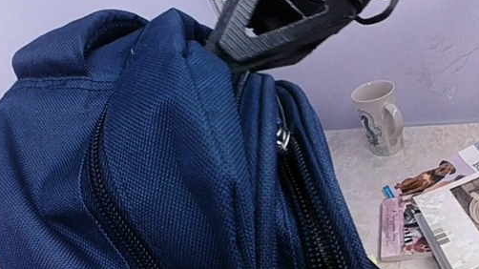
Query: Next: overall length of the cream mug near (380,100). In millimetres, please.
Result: At full length, the cream mug near (380,100) measures close to 158 mm.
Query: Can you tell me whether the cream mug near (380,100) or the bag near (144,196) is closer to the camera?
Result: Comparing the cream mug near (380,100) and the bag near (144,196), the smaller distance from the camera belongs to the bag.
